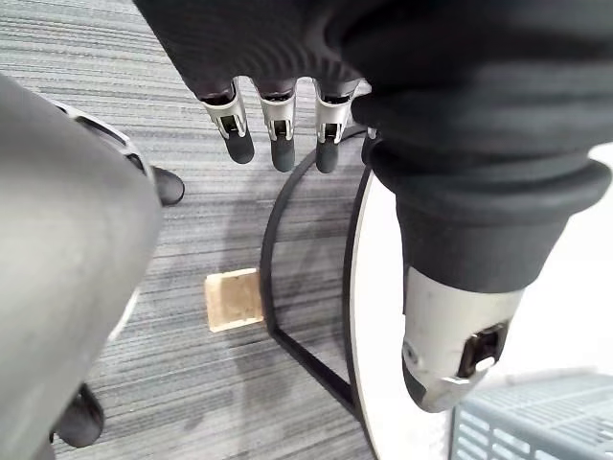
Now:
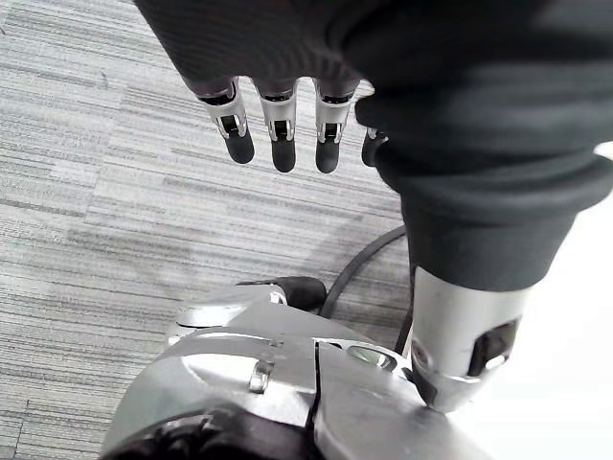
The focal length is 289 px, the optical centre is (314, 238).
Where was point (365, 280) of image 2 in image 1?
[300, 200]
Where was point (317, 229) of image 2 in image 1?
hidden
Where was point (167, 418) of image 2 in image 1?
moved
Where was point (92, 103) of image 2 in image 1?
out of view
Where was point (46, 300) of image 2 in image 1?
out of view
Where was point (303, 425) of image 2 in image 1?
moved
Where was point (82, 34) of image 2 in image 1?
out of view
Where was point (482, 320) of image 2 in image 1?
on the gripper
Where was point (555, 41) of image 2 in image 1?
on the gripper
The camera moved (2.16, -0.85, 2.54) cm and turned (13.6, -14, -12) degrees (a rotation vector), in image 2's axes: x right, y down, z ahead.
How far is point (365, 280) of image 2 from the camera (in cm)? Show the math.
Match in image 1: (300, 200)
Lens distortion: small
Corrected for the turn = (300, 200) rotated by (-13.6, 14, 12) degrees = (372, 274)
Disparity in x = 372 − 365 = 7 px, too small to triangulate
Estimated depth ≈ 59.5 cm
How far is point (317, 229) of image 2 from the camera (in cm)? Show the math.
Match in image 1: hidden, so can't triangulate
Estimated depth ≈ 59.7 cm
